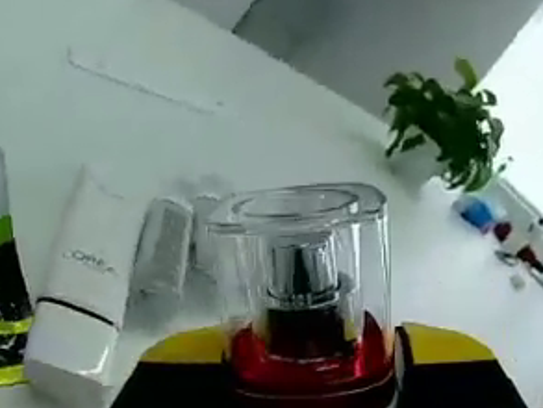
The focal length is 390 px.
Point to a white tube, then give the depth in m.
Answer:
[84, 288], 0.174 m

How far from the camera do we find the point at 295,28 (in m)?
3.44

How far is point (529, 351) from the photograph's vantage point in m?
0.54

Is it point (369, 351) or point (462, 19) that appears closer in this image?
point (369, 351)

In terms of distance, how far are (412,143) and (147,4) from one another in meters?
0.73

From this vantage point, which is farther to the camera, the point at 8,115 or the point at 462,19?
the point at 462,19

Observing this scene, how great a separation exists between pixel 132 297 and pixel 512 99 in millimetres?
2634

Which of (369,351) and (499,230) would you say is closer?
(369,351)

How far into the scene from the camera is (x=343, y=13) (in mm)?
3102

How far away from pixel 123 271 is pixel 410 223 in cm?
61.3

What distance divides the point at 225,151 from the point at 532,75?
2.49 meters

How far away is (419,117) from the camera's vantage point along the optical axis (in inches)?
37.15

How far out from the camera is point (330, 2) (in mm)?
3209

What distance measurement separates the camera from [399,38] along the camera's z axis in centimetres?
273.1

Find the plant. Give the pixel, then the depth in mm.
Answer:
[445, 123], 887 mm

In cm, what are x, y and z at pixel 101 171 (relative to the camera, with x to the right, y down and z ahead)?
(-13.4, -2.2, 28.7)

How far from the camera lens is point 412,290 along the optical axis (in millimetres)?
475

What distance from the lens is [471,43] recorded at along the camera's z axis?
2.35m

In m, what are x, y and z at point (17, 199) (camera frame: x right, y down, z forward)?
(-0.161, 0.003, 0.212)
